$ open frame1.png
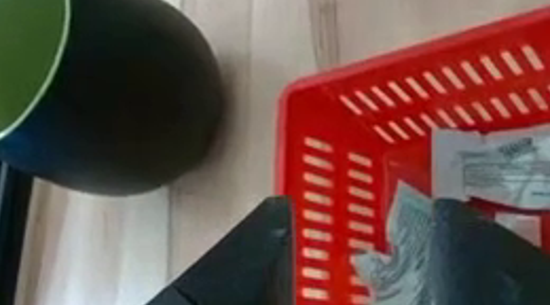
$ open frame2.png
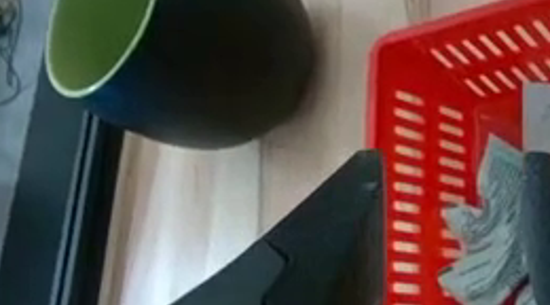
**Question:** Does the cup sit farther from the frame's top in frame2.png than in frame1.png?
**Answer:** No

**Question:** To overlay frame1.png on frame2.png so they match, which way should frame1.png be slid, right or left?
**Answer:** Right

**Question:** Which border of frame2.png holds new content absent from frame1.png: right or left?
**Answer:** Left

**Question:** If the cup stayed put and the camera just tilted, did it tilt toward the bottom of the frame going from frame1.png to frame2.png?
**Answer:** Yes

